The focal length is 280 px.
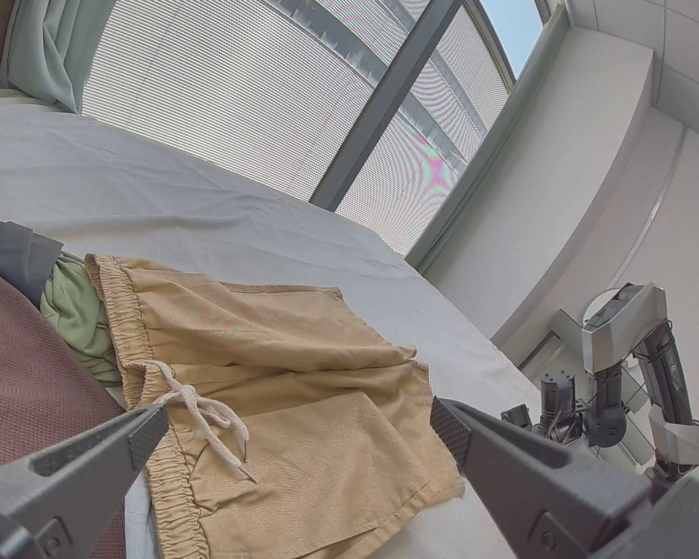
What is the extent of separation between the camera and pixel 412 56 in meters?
1.272

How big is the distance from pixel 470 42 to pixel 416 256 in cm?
159.6

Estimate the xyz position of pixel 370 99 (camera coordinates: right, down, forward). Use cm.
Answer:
(15.0, -98.6, 140.3)

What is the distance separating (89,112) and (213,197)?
2.239 ft

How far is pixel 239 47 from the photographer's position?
863mm

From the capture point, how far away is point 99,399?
15.1 cm

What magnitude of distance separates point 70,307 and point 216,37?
1.172 meters

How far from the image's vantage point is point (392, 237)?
6.873 feet

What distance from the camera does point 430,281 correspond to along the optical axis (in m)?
2.276

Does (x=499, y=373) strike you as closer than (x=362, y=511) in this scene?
No

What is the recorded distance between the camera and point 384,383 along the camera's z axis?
15.95 inches

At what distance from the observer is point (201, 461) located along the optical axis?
0.571 ft

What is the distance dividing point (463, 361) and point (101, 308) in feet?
2.607

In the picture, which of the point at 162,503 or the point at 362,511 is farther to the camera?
the point at 362,511

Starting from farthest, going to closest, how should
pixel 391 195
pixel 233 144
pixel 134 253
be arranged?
1. pixel 391 195
2. pixel 233 144
3. pixel 134 253

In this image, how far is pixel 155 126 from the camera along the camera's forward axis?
0.845 metres

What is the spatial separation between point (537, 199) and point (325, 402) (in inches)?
86.76

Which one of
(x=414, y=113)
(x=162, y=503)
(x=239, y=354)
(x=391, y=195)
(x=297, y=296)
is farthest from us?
(x=391, y=195)

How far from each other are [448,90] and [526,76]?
34.58 inches

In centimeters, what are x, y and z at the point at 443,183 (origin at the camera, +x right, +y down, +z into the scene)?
(73.0, -71.4, 208.0)

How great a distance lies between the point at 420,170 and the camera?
73.01 inches

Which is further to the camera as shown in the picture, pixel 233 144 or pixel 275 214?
pixel 233 144

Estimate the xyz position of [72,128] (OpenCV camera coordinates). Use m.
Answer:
(-0.738, -0.417, 0.470)
